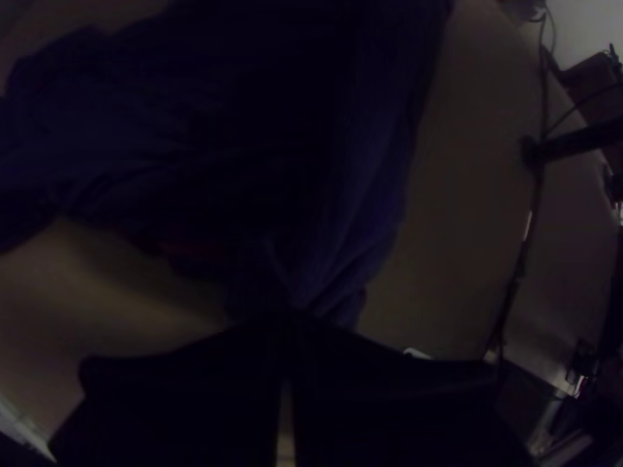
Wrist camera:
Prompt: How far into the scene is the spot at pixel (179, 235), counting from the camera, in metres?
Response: 0.179 metres.

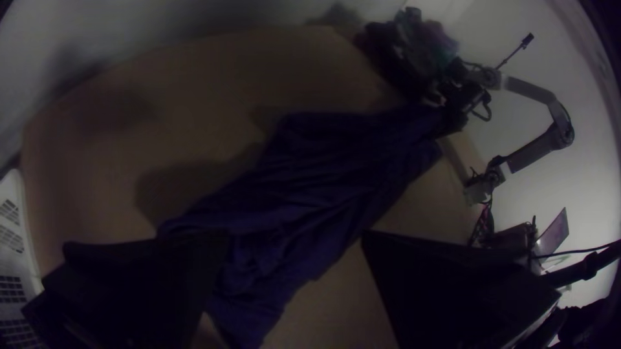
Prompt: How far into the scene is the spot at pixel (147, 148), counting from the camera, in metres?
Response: 0.283 metres.

